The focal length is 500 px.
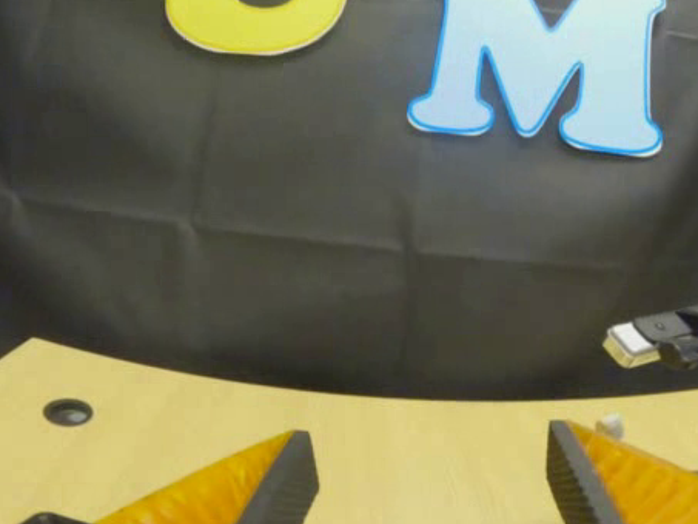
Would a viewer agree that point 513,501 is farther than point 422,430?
No

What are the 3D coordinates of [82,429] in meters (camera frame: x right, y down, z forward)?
(-0.285, 0.202, 0.435)

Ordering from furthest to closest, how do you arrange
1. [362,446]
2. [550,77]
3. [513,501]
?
[550,77] → [362,446] → [513,501]

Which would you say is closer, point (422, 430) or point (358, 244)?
point (422, 430)

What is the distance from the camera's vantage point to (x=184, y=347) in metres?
0.69

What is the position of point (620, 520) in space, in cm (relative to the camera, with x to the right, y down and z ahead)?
(5.4, 6.5, 8.0)

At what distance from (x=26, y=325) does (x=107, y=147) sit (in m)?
0.37

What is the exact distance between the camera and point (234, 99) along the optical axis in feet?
2.08

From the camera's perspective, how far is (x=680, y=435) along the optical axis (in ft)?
1.67

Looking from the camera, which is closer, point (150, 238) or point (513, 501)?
point (513, 501)

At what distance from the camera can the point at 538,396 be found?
685 millimetres

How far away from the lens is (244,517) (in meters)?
0.10

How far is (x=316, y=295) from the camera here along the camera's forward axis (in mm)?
671

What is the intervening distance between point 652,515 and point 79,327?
0.79 metres

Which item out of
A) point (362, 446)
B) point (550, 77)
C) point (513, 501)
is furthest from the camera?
point (550, 77)

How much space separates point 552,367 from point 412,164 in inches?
15.63

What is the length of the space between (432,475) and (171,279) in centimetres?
45.3

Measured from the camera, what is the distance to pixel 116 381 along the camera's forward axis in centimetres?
55.8

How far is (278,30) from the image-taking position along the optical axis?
0.61 metres

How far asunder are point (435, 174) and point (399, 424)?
1.200 ft

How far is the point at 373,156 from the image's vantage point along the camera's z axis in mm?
638

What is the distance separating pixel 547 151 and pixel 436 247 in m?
0.22

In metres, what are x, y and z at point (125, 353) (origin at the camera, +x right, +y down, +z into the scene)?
(-0.349, 0.165, 0.699)
